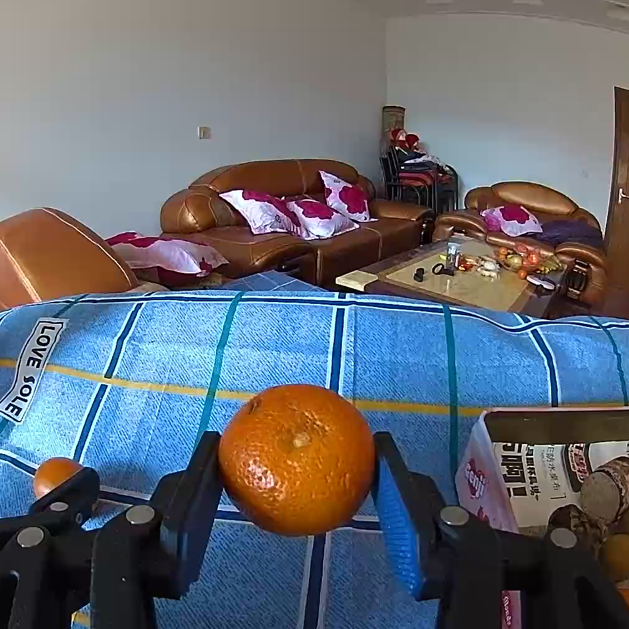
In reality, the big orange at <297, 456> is 4.2 centimetres wide.
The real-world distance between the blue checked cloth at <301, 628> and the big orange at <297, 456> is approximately 9.9 centimetres.
